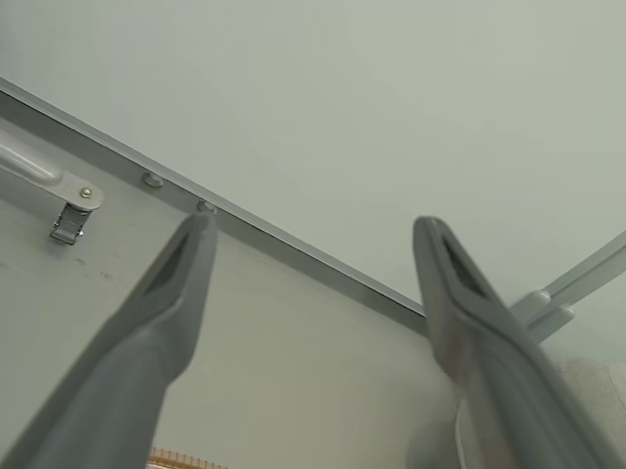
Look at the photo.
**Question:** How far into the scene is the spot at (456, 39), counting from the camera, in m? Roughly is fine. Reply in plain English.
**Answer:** From where the picture was taken, the spot at (456, 39) is about 0.59 m away.

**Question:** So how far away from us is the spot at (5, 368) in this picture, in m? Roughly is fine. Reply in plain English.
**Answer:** The range from the camera to the spot at (5, 368) is 0.50 m.

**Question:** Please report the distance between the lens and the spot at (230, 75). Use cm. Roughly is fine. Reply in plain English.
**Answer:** The spot at (230, 75) is at a depth of 62 cm.

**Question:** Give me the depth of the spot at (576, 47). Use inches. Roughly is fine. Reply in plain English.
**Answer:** The spot at (576, 47) sits 23 in from the camera.

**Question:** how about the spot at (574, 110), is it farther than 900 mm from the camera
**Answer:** No

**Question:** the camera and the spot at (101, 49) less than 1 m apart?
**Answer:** Yes

